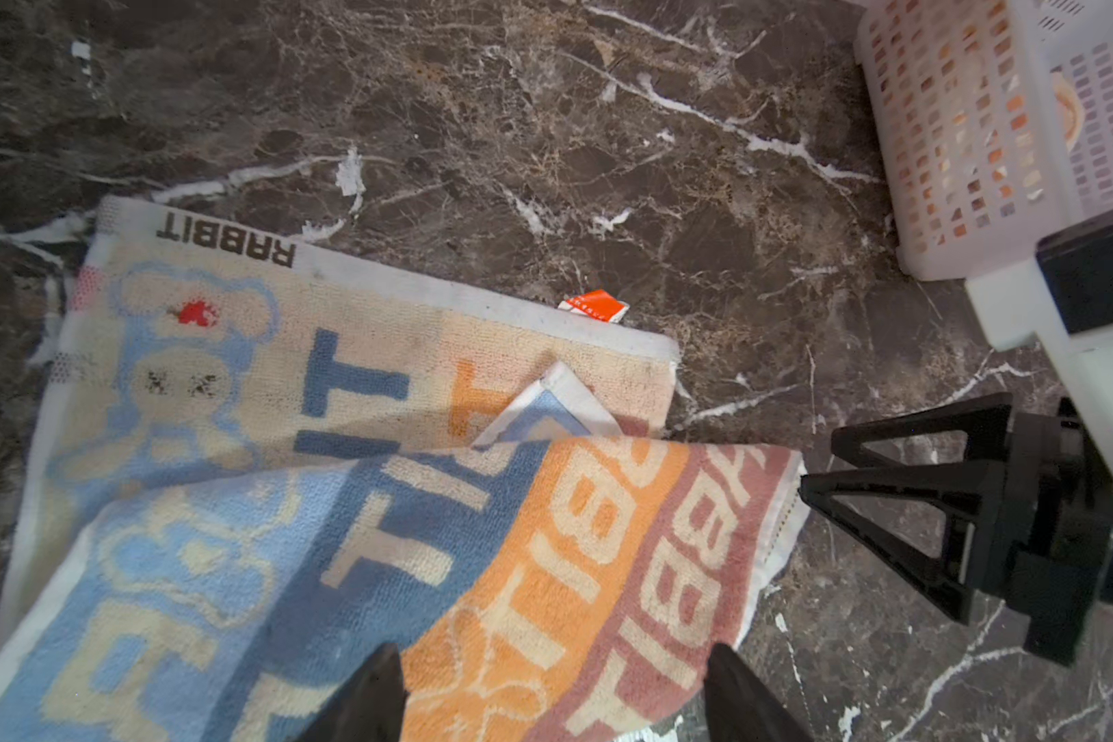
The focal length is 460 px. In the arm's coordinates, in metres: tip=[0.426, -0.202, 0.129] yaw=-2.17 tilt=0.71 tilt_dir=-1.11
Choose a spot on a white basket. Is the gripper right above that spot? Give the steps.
White basket: pixel (958, 58)
Where the gripper would land: (459, 588)
Offset right in the image ≈ 0.295 m
Offset up in the image ≈ 0.274 m
Image right, in the arm's axes = (cos(yaw), sin(yaw)) = (cos(-2.17), sin(-2.17)) = (-0.564, -0.826)
Image up, in the arm's axes = (-sin(yaw), cos(yaw)) = (0.826, -0.564)
Move = offset right × image right + offset up × image up = 0.295 × (-0.564, -0.826) + 0.274 × (0.826, -0.564) = (0.060, -0.398) m
New position = tip + move = (0.426, -0.202) + (0.060, -0.398) = (0.486, -0.600) m
Distance to move = √(0.060² + (-0.398)²) = 0.402 m
Lined up (within 0.02 m)? 0.402 ≥ 0.02, so no
